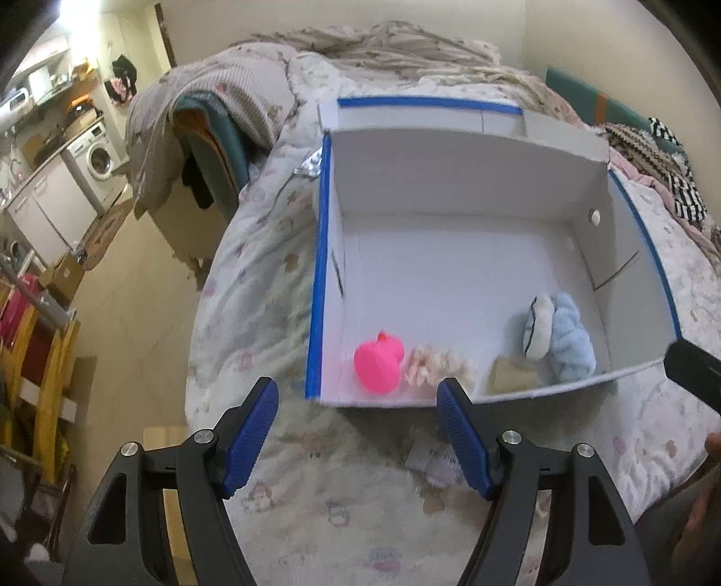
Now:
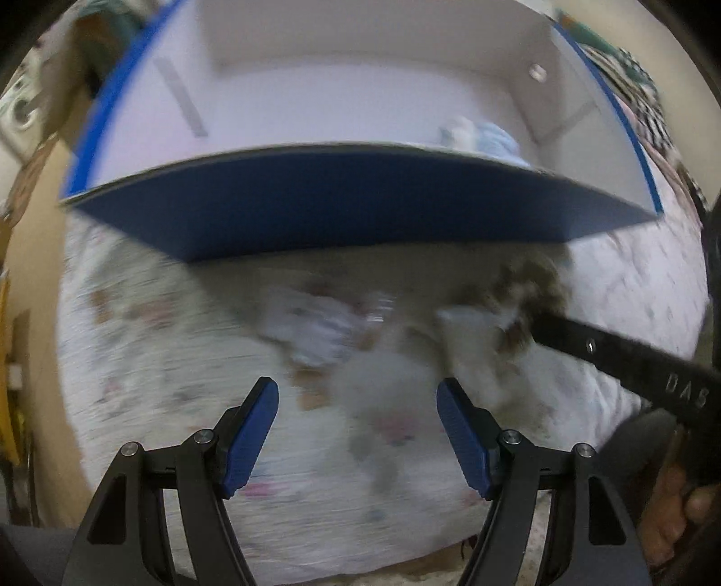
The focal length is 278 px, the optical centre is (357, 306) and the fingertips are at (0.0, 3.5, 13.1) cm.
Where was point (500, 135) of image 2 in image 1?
[570, 309]
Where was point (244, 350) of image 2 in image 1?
[388, 476]
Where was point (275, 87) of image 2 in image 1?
[394, 252]
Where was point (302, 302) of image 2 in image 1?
[437, 447]
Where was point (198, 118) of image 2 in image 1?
[341, 283]
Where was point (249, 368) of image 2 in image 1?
[391, 488]
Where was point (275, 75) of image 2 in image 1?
[392, 239]
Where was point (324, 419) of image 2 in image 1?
[439, 518]
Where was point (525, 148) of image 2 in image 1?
[586, 307]
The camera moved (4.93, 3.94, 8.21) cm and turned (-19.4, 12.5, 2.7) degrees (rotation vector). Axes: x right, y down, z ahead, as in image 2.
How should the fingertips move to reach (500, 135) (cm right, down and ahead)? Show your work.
In image 1: (570, 309)
Lens distortion: too large to triangulate
Estimated depth ≈ 15.3 cm
Right of the camera ≈ 10.3 cm
Down from the camera ≈ -12.4 cm
Offset = (right, down, depth) - fingertips = (10.3, -12.4, 15.3) - (0.0, 3.5, 13.1) = (10.3, -15.9, 2.2) cm
If I closed now, would that point be between the fingertips? no
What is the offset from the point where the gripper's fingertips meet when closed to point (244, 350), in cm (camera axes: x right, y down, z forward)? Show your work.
In image 1: (388, 476)
Lens distortion: too large to triangulate
Estimated depth ≈ 15.3 cm
Right of the camera ≈ -6.7 cm
Down from the camera ≈ 2.6 cm
Offset = (right, down, depth) - fingertips = (-6.7, 2.6, 15.3) - (0.0, 3.5, 13.1) = (-6.7, -0.9, 2.2) cm
If I closed now, would that point be between the fingertips? no
